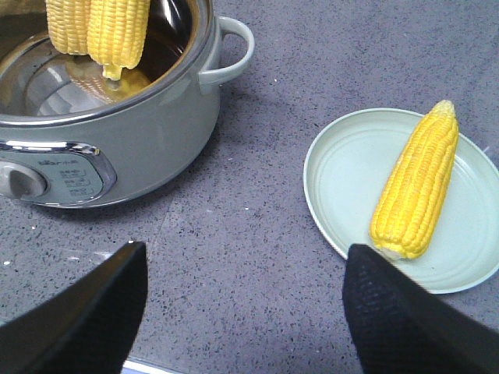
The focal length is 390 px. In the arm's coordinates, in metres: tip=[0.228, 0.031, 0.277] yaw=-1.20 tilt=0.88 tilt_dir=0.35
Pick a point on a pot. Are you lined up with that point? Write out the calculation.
Pot: pixel (89, 140)
Going straight down, the gripper lands at: (233, 346)
Offset right in the picture ~ -0.106 m
Offset up in the picture ~ 0.117 m
Picture right, in the arm's axes = (cos(yaw), sin(yaw)) = (cos(-1.20), sin(-1.20)) = (0.362, -0.932)
Picture up, in the arm's axes = (-sin(yaw), cos(yaw)) = (0.932, 0.362)
Move = offset right * picture right + offset up * picture up = -0.106 * (0.362, -0.932) + 0.117 * (0.932, 0.362) = (0.071, 0.141) m
Goal = tip + move = (0.228, 0.031) + (0.071, 0.141) = (0.299, 0.172) m
Distance to move = sqrt(0.071**2 + 0.141**2) = 0.158 m
Lined up (within 0.02 m)? 0.158 >= 0.02, so no
